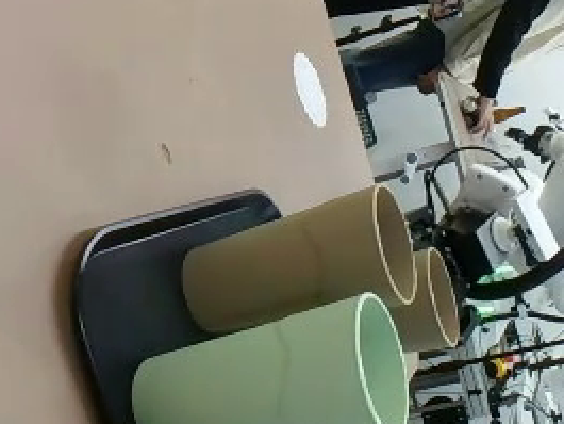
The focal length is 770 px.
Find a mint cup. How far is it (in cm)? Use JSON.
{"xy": [277, 397], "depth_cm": 41.2}
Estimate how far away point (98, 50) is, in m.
0.51
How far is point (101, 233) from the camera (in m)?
0.44
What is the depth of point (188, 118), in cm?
64.1
